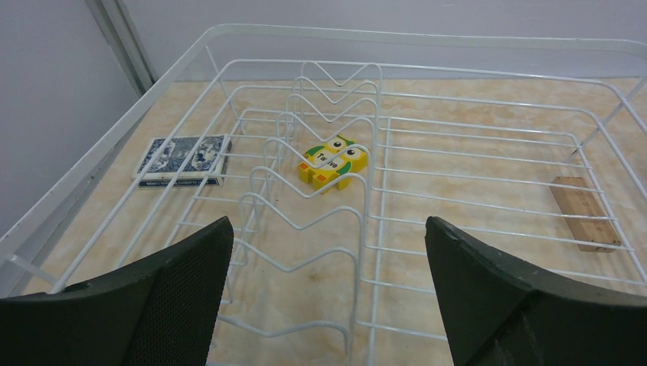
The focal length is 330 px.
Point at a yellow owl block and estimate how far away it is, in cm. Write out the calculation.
Position in the image: (333, 162)
Endpoints: (299, 176), (358, 149)
Size in the image = sqrt((358 - 299)^2 + (176 - 149)^2) = 65 px
Real size: about 6.8 cm
Distance from the camera = focal length * real size / size in the image = 330 * 6.8 / 65 = 34.5 cm
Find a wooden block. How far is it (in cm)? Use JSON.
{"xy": [584, 212], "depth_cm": 28.8}
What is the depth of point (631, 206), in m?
0.306
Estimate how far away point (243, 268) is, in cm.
27.6
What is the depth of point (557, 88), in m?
0.447
